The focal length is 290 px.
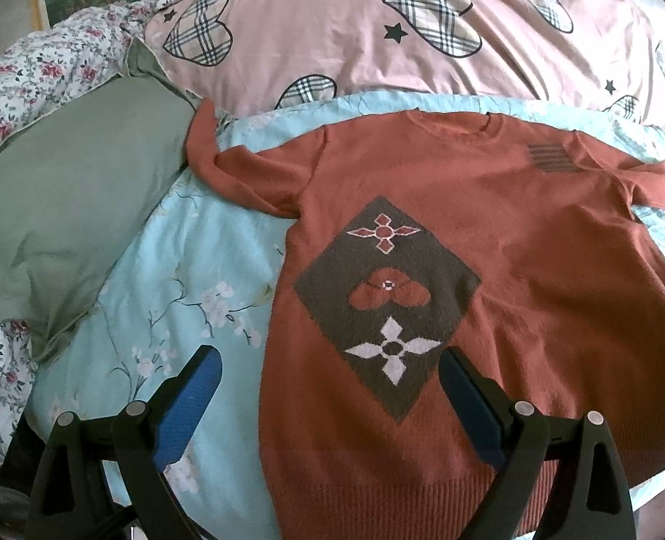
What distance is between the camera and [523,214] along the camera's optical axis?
28.6 cm

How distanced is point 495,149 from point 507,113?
0.524ft

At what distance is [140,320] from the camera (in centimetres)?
28.2

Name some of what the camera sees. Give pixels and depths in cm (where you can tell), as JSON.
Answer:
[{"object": "rust-orange knit sweater", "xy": [544, 253], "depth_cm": 25.0}, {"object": "grey-green pillow", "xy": [56, 197]}, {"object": "floral quilt", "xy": [19, 76]}, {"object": "light blue floral bedsheet", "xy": [186, 271], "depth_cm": 32.2}]

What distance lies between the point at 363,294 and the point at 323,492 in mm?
167

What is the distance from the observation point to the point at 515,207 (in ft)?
0.96

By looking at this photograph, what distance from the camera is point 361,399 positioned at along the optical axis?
194mm

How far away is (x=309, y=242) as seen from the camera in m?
0.31

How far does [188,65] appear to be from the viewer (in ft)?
1.61

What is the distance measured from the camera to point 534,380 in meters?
0.17

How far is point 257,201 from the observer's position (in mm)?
368

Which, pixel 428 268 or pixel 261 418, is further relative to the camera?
pixel 428 268

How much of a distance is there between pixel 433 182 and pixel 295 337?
248mm

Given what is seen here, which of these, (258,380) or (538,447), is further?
(258,380)

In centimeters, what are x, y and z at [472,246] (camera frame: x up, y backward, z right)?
(2.4, -27.1, 14.3)

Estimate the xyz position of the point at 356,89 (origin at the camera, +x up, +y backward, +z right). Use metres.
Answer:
(0.371, -0.509, 0.051)

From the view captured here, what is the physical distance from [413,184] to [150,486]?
1.186 feet

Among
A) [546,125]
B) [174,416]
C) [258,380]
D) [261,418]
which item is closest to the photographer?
[174,416]
